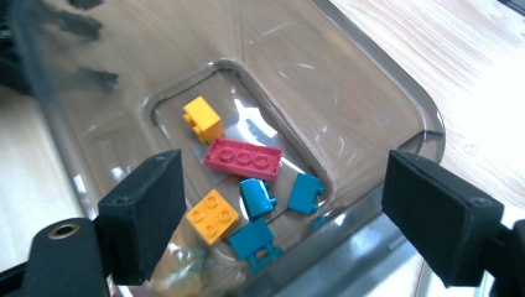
Can you tell whether the yellow brick near column 212, row 217 is broader than 10 millimetres? Write 1 for yes and 0 for no.
Answer:
1
Looking at this photo, what's the depth of the yellow brick near column 212, row 217, in mm? Digits only.
Answer:
212
